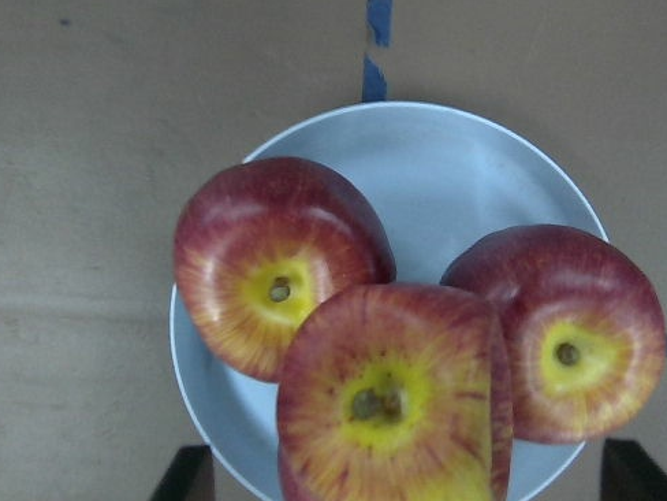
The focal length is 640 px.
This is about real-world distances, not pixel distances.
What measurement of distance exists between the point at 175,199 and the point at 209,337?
0.084 meters

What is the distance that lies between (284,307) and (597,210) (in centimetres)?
14.5

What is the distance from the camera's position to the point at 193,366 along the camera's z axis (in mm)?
267

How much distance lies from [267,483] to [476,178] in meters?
0.156

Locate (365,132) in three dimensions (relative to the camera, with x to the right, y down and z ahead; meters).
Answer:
(0.013, -0.047, 0.248)

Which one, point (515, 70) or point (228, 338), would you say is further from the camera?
point (515, 70)

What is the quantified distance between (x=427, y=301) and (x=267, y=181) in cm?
7.4

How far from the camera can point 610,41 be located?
25.1 centimetres

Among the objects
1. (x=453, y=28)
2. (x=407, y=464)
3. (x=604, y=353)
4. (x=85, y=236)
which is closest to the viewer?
(x=407, y=464)

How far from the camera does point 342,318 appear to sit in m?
0.159

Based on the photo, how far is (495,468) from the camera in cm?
14.7

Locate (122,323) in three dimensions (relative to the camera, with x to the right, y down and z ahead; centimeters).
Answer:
(-9.2, 3.2, 28.1)

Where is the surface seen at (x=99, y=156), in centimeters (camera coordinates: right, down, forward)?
(-9.8, -3.9, 26.8)

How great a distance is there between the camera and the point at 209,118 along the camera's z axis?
0.263 meters

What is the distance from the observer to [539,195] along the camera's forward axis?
255mm

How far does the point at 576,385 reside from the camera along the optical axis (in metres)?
0.208

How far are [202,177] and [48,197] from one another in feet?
0.218

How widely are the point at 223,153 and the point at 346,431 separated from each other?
0.488 feet

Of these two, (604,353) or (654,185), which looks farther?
(654,185)

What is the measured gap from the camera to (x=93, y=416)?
29.0 centimetres

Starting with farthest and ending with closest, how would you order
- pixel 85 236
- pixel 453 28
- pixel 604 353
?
1. pixel 85 236
2. pixel 453 28
3. pixel 604 353

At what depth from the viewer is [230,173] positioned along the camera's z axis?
0.212 meters
